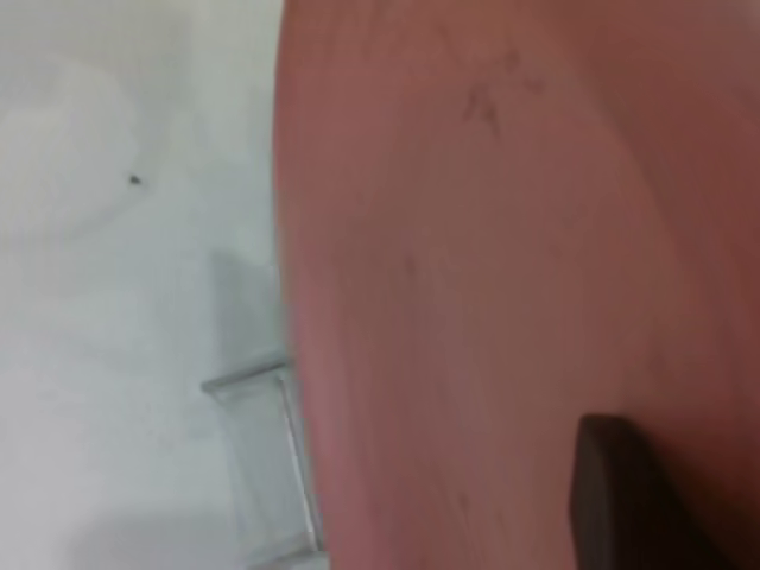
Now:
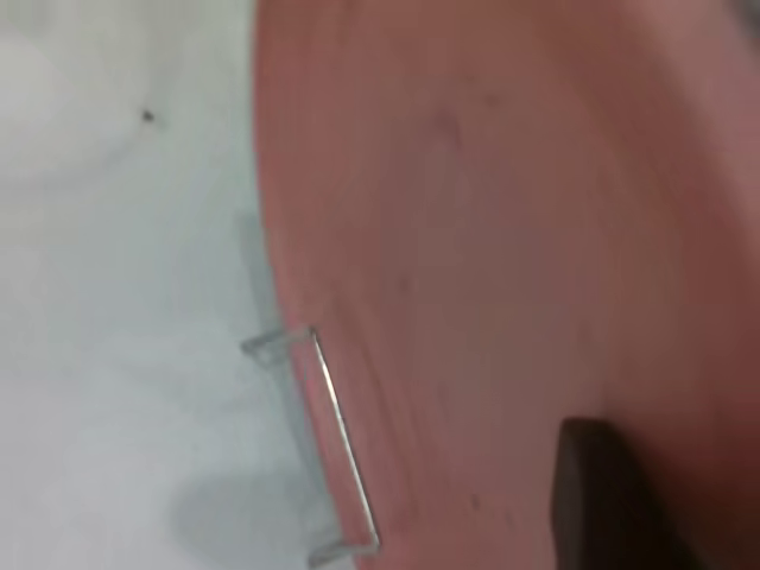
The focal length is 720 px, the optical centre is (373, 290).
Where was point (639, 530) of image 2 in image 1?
on the gripper
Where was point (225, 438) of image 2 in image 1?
[184, 468]
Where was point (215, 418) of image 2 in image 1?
[177, 449]
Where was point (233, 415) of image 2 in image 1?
[193, 447]
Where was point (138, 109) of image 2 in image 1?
[127, 174]
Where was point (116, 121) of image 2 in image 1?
[107, 183]
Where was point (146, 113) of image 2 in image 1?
[133, 178]
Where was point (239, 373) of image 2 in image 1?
[200, 410]
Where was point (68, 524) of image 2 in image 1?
[40, 537]
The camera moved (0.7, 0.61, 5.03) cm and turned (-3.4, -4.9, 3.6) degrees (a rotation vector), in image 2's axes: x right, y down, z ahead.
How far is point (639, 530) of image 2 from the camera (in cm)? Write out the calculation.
Same point in image 1: it moves with the camera, so can't triangulate
Depth ≈ 9.0 cm
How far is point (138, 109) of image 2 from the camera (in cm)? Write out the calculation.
Same point in image 1: (127, 174)
Lens distortion: small
Without the rotation = (127, 174) rotated by (3.4, 4.9, -3.6) degrees = (184, 147)
Disparity in x = 184 - 138 = 46 px
Pixels from centre = 184 - 373 = -189 px
Depth = (focal length · move right - pixels from centre · move ahead) / disparity = (720 · 0.7 - (-189) · 5.03) / 46 = (504 - (-950.67)) / 46 = 1454.67 / 46 = 31.6 cm
